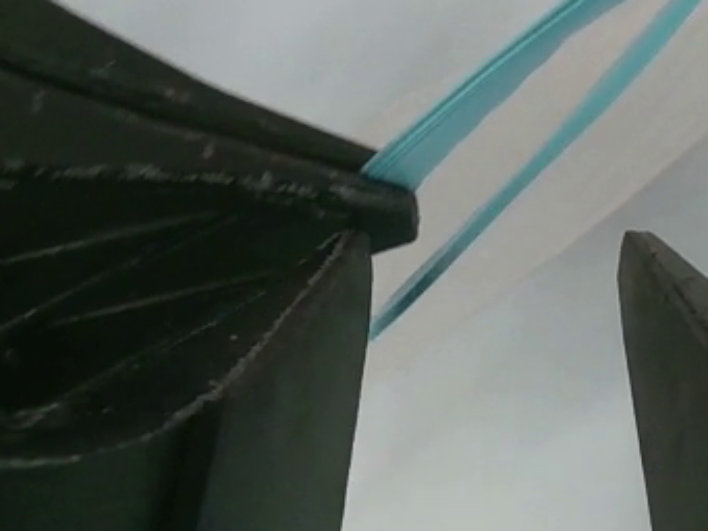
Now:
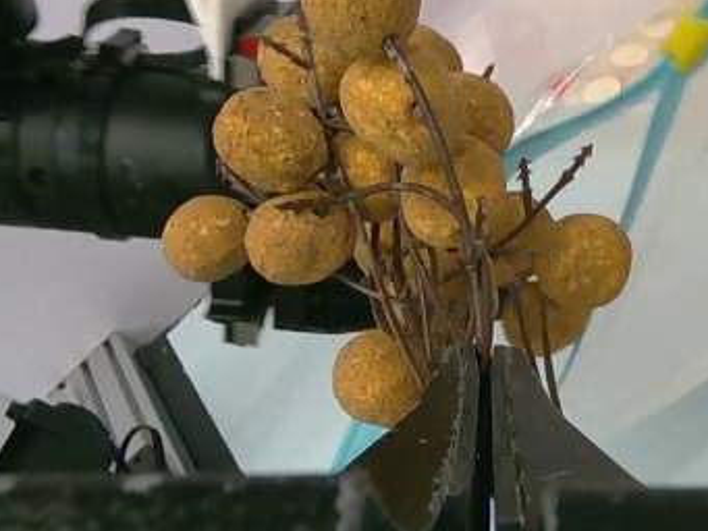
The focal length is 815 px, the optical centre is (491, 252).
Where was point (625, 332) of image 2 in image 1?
[590, 240]
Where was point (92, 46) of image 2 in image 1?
out of view
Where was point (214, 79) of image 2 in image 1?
out of view
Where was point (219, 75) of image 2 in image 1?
out of view
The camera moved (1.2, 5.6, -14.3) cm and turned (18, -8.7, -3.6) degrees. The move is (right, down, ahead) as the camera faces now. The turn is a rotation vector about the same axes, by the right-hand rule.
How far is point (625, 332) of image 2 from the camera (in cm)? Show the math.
Same point in image 1: (590, 240)
Lens distortion: small
Corrected for the turn = (590, 240) rotated by (-18, 8.7, 3.6) degrees = (720, 519)
Disparity in y = 519 - 332 = 187 px
Pixels from centre = 519 - 252 = 267 px
Depth = (focal length · move down - pixels from centre · move ahead) / disparity = (815 · 5.6 - 267 · (-14.3)) / 187 = (4564 - (-3818.1)) / 187 = 8382.1 / 187 = 44.8 cm
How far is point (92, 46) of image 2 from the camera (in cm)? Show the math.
Same point in image 1: out of view, so can't triangulate
Estimated depth ≈ 24.5 cm
